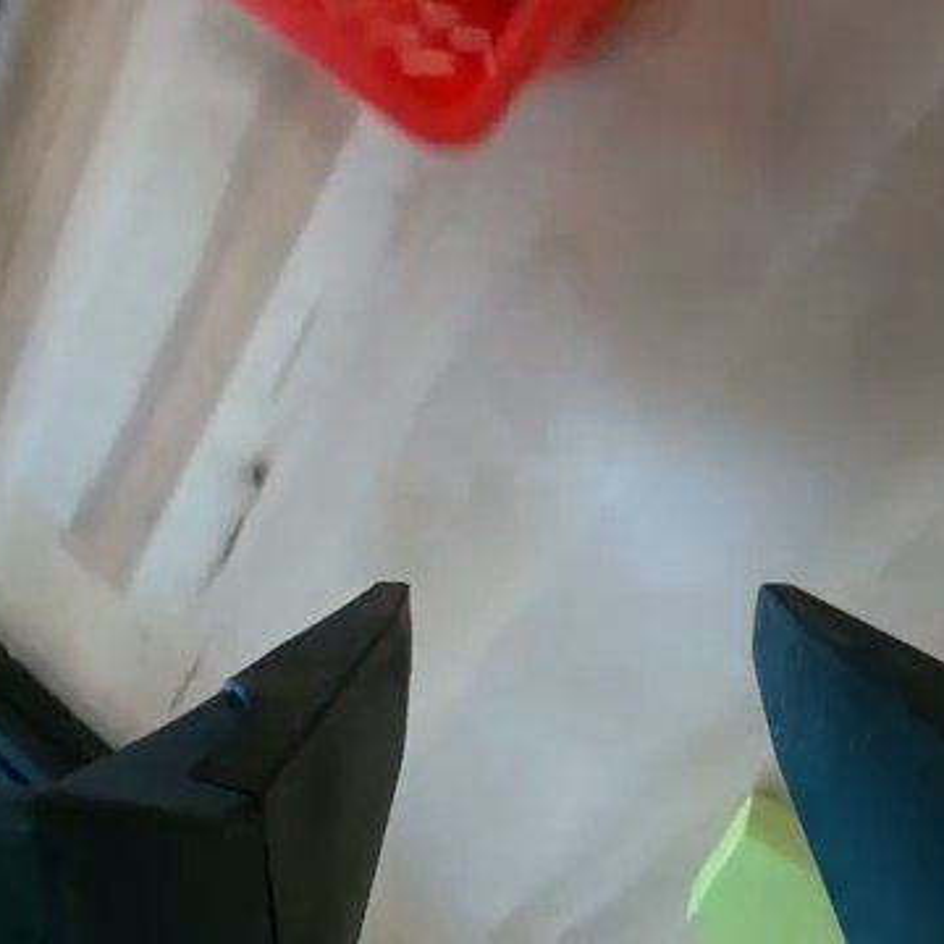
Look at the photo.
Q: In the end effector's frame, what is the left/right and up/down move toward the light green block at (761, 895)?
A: Right: 3.9 centimeters and down: 8.5 centimeters
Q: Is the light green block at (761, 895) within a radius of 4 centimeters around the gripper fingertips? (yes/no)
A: No
